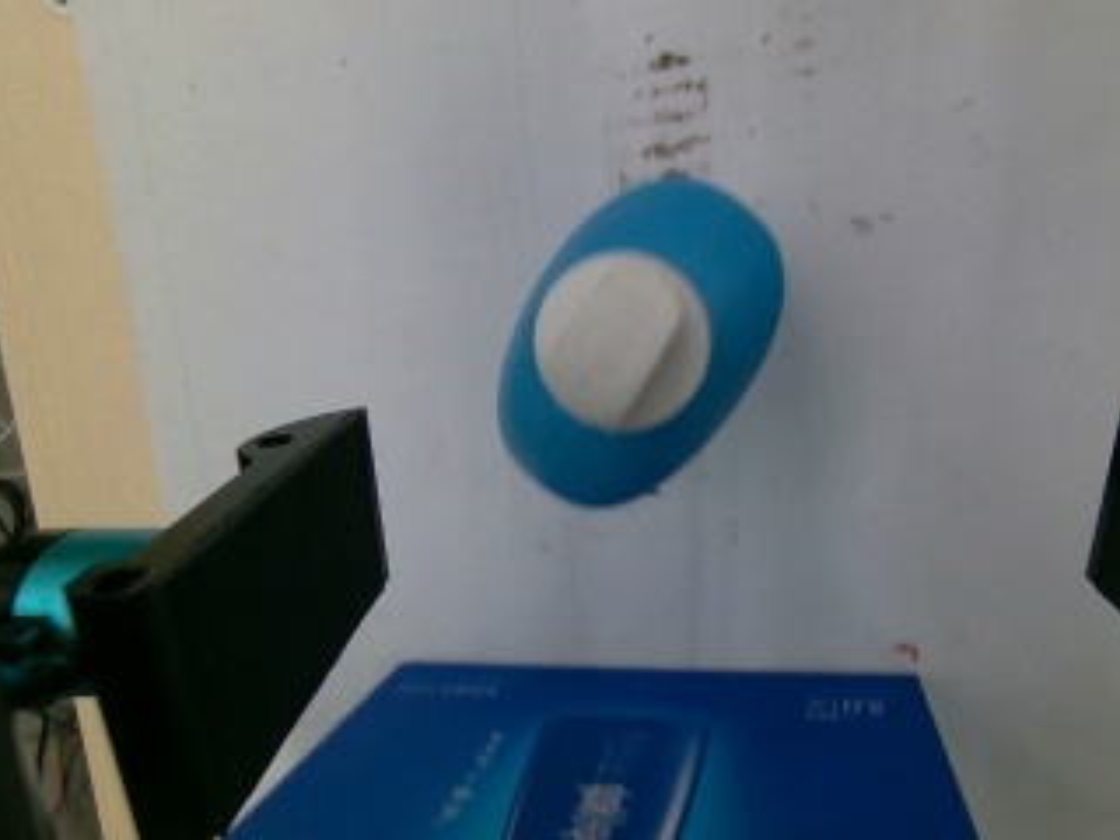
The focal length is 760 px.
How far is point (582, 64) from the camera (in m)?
0.312
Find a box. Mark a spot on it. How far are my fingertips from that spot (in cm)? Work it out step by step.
Where the fingertips would meet: at (733, 470), depth ≈ 11.4 cm
Box: at (484, 750), depth ≈ 29.3 cm
Ahead = object depth − fingertip depth = 29.3 − 11.4 = 17.9 cm
Right of the fingertips ≈ -8.1 cm
Down from the fingertips ≈ 12.0 cm
Straight-line distance = √(ahead² + right² + down²) = √(17.9² + (-8.1)² + 12.0²) = 23.0 cm
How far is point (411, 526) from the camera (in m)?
0.357
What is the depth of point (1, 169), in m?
0.372
